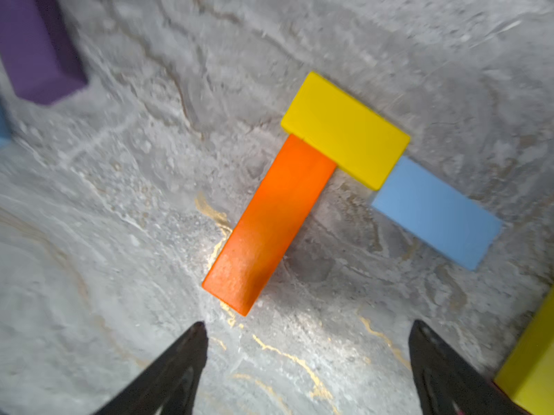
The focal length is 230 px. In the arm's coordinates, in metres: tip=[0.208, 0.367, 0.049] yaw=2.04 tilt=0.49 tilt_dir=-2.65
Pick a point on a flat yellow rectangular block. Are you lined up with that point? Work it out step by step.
Flat yellow rectangular block: pixel (345, 129)
Where the gripper would land: (313, 298)
Offset right in the image ≈ 0.016 m
Offset up in the image ≈ 0.086 m
Image right, in the arm's axes = (cos(yaw), sin(yaw)) = (cos(2.04), sin(2.04)) = (-0.452, 0.892)
Image up, in the arm's axes = (-sin(yaw), cos(yaw)) = (-0.892, -0.452)
Move = offset right × image right + offset up × image up = 0.016 × (-0.452, 0.892) + 0.086 × (-0.892, -0.452) = (-0.084, -0.025) m
Target = tip + move = (0.208, 0.367) + (-0.084, -0.025) = (0.124, 0.342) m
Distance to move = √((-0.084)² + (-0.025)²) = 0.088 m
Lined up (within 0.02 m)? 0.088 ≥ 0.02, so no
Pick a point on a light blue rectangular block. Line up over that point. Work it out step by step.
Light blue rectangular block: pixel (436, 212)
Where the gripper would land: (313, 298)
Offset right in the image ≈ 0.062 m
Offset up in the image ≈ 0.048 m
Image right, in the arm's axes = (cos(yaw), sin(yaw)) = (cos(2.04), sin(2.04)) = (-0.452, 0.892)
Image up, in the arm's axes = (-sin(yaw), cos(yaw)) = (-0.892, -0.452)
Move = offset right × image right + offset up × image up = 0.062 × (-0.452, 0.892) + 0.048 × (-0.892, -0.452) = (-0.071, 0.034) m
Target = tip + move = (0.208, 0.367) + (-0.071, 0.034) = (0.137, 0.401) m
Distance to move = √((-0.071)² + 0.034²) = 0.079 m
Lined up to begin with (within 0.02 m)? 0.079 ≥ 0.02, so no
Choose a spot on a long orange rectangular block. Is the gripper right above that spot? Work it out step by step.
Long orange rectangular block: pixel (273, 222)
Where the gripper would land: (313, 298)
Offset right in the image ≈ -0.021 m
Offset up in the image ≈ 0.042 m
Image right, in the arm's axes = (cos(yaw), sin(yaw)) = (cos(2.04), sin(2.04)) = (-0.452, 0.892)
Image up, in the arm's axes = (-sin(yaw), cos(yaw)) = (-0.892, -0.452)
Move = offset right × image right + offset up × image up = -0.021 × (-0.452, 0.892) + 0.042 × (-0.892, -0.452) = (-0.028, -0.038) m
Target = tip + move = (0.208, 0.367) + (-0.028, -0.038) = (0.180, 0.329) m
Distance to move = √((-0.028)² + (-0.038)²) = 0.047 m
Lined up (within 0.02 m)? 0.047 ≥ 0.02, so no
